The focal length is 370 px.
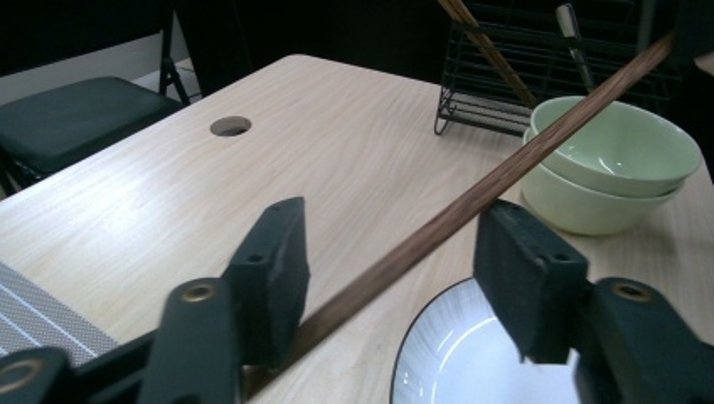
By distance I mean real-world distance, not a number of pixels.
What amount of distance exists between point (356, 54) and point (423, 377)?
4.132 ft

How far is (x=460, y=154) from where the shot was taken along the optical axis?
0.415 m

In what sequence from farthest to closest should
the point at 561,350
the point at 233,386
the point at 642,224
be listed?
the point at 642,224, the point at 561,350, the point at 233,386

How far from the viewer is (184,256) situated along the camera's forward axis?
0.958ft

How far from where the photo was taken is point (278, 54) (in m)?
1.466

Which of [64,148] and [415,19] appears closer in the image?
[64,148]

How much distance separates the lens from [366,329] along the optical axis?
0.819 feet

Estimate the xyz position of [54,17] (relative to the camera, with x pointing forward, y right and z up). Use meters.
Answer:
(0.681, -0.569, 0.346)

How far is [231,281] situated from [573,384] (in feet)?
0.750

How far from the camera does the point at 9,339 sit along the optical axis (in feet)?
0.779

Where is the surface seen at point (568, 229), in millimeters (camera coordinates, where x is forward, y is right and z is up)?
(313, 181, -24)

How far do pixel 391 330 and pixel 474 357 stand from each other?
0.055 meters

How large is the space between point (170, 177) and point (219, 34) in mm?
1232

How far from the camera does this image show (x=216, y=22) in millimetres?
1348

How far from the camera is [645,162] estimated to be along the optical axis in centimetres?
31.4

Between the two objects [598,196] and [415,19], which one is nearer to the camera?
[598,196]

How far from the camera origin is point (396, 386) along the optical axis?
185mm

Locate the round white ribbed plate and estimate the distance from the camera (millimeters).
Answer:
[458,359], 220 millimeters
